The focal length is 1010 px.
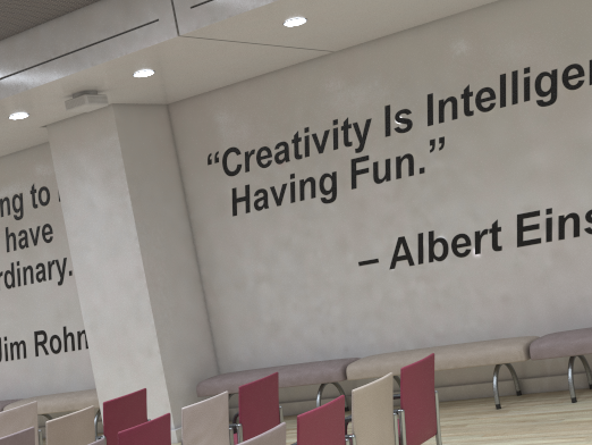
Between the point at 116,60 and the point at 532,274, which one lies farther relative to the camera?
the point at 532,274

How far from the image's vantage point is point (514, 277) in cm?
905

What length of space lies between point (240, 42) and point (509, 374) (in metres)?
3.84

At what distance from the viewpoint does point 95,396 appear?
37.2ft

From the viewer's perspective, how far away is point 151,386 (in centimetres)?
1047

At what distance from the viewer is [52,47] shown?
8.66 metres

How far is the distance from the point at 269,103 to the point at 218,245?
1.66 meters

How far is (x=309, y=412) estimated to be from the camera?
201 inches

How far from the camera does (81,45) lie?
8.47 m

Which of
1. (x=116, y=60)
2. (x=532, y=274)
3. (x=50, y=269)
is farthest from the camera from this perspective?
(x=50, y=269)

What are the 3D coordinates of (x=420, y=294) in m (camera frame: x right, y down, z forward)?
(1.19, 0.69, 9.60)

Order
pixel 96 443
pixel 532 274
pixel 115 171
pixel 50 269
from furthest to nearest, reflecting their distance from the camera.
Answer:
pixel 50 269, pixel 115 171, pixel 532 274, pixel 96 443

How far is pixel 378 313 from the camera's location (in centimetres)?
987

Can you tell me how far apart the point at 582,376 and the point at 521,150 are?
2.06 meters

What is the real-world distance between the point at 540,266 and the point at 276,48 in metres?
3.08

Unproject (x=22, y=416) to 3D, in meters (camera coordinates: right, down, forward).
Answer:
(-2.20, 1.55, 8.24)

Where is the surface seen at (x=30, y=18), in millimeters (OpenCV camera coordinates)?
(-2208, -1695, 8460)

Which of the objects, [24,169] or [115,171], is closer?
[115,171]

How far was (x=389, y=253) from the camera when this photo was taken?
9.74 metres

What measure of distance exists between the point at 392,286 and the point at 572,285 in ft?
5.89

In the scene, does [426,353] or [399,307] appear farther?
[399,307]

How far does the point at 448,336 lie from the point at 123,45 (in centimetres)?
399

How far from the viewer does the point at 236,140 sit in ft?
34.9
